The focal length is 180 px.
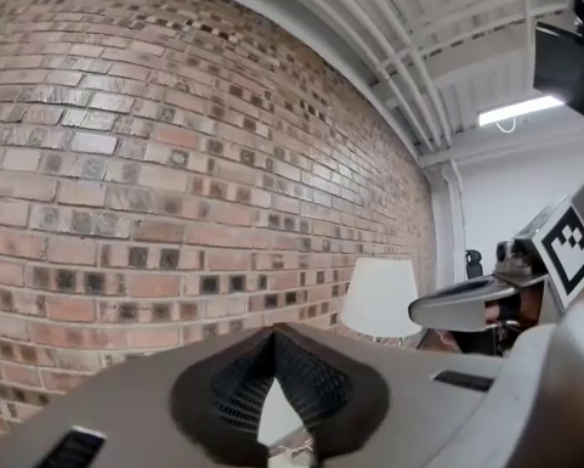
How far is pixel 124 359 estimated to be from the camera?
0.806 feet

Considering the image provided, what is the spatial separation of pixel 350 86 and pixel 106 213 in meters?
1.45

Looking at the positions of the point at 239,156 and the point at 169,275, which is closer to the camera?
the point at 169,275

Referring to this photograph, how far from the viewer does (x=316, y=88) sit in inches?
30.02

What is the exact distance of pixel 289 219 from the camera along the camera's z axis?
22.75 inches

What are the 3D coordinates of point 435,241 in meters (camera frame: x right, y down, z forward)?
(2.191, 0.107, 2.487)

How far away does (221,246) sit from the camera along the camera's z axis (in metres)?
0.42

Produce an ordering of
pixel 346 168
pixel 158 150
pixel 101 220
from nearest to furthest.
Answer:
pixel 101 220 → pixel 158 150 → pixel 346 168

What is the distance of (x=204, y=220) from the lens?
40.0 centimetres

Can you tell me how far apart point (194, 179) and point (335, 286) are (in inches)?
24.54

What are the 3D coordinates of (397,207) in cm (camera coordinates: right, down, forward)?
(77.9, -19.4, 127.7)

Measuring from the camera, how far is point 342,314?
0.44 metres

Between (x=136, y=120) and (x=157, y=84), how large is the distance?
0.13 metres

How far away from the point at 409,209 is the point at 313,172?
1282 millimetres

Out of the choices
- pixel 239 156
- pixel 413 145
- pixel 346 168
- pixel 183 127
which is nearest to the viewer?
pixel 183 127

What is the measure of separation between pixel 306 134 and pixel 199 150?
43.5 centimetres

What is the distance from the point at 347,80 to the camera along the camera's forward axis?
1028mm

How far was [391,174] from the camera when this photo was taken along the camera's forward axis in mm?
1274

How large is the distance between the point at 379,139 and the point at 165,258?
4.798 feet

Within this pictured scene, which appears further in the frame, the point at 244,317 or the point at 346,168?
the point at 346,168

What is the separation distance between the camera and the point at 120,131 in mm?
270

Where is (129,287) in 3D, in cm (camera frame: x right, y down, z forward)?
(-32.6, 11.1, 27.8)

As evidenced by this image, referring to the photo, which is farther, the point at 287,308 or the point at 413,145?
the point at 413,145
